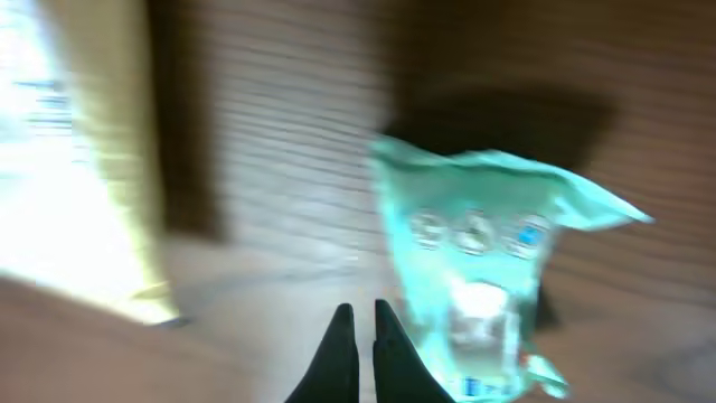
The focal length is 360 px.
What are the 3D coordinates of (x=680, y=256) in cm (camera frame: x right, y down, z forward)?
(13.5, 2.4, 14.9)

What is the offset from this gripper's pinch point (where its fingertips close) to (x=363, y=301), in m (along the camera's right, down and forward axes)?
(0.004, 0.013, 0.075)

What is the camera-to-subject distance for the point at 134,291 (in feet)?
0.375

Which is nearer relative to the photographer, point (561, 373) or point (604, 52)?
point (604, 52)

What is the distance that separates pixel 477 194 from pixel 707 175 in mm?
95

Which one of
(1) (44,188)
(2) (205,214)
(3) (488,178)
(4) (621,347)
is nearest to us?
(1) (44,188)

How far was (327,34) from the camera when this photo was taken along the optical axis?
0.119 metres

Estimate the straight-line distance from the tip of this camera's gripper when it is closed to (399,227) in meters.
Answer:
0.038

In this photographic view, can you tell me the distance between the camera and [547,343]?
0.175 m

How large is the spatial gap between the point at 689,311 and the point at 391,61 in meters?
0.173

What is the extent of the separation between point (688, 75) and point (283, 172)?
0.468 ft

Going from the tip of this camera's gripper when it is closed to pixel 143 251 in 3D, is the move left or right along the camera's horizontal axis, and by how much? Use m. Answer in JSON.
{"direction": "left", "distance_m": 0.063}

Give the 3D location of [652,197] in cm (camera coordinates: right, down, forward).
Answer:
(11.5, -0.1, 13.8)

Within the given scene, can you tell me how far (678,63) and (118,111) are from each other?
0.549 ft

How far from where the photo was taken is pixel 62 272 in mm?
107

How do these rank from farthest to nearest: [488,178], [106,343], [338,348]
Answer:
[106,343] → [488,178] → [338,348]

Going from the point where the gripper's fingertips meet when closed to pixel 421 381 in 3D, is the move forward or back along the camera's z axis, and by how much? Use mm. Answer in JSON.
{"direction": "back", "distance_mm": 38}

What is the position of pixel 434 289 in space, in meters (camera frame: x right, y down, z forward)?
(0.027, 0.030, 0.121)

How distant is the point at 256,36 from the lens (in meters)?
0.120

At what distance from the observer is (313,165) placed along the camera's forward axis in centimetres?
14.0

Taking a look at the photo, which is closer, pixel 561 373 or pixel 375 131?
pixel 375 131

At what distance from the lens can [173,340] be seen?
0.190m

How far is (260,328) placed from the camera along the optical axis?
0.182 meters

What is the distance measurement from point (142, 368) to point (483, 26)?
23.7 centimetres

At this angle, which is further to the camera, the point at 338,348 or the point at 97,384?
the point at 97,384

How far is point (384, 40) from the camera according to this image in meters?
0.119
